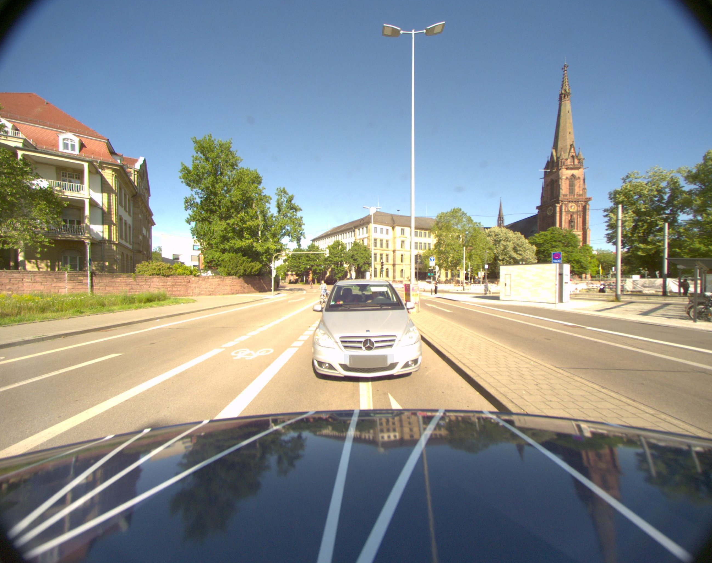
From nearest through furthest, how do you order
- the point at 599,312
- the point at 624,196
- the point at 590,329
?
the point at 590,329
the point at 599,312
the point at 624,196

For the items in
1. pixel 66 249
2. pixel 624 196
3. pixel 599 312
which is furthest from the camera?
pixel 624 196

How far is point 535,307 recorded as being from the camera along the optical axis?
15.2 m

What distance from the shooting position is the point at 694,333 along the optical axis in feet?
26.3

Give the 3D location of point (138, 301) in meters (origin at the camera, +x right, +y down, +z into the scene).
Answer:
(-13.77, 1.25, 15.97)

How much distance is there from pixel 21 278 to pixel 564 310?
117 ft

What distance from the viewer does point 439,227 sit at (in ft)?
225

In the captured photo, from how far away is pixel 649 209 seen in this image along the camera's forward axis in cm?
3929

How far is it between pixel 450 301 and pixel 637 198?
47.0m

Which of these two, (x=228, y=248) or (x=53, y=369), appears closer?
(x=53, y=369)

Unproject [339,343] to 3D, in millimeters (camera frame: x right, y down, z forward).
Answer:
(-237, 891, 3604)

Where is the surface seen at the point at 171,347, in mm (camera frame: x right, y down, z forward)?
(-5091, 1815, 6920)

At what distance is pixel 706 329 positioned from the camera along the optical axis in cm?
888

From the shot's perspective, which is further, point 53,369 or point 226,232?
point 226,232

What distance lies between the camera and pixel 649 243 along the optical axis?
38125mm

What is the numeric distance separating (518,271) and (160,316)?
23.2m

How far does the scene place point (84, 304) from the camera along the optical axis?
13058 millimetres

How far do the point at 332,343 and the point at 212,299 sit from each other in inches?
939

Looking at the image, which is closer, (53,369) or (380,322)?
(380,322)

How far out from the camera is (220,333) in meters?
8.75

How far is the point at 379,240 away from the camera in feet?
256

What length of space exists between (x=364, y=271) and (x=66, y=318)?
62.7 meters

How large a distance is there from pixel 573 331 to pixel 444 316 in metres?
4.54
